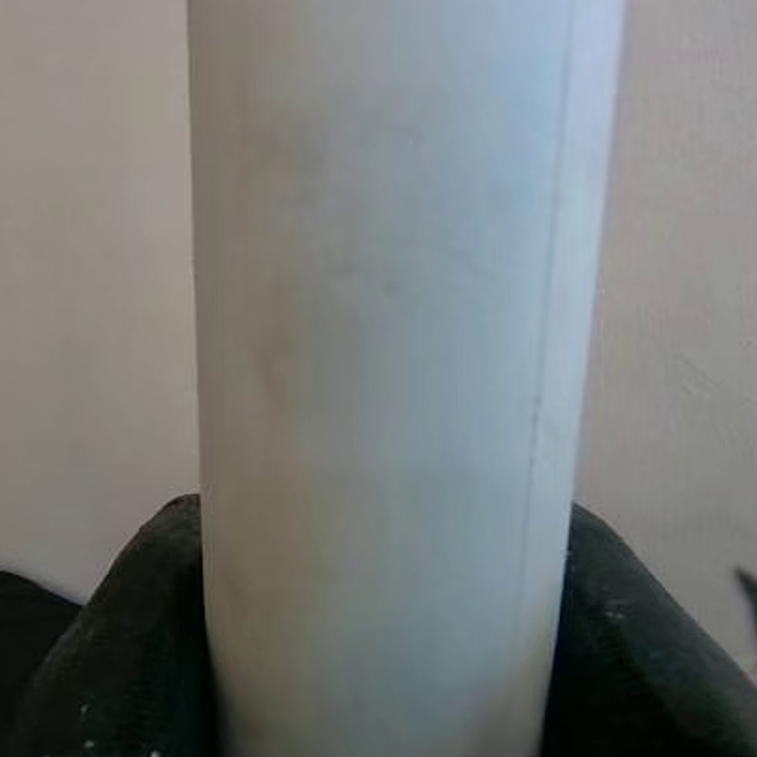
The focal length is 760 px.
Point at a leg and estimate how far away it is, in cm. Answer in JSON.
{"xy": [384, 350], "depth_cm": 5.6}
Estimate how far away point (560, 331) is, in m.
0.060
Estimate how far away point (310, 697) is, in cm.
6.2
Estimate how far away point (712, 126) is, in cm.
29.0
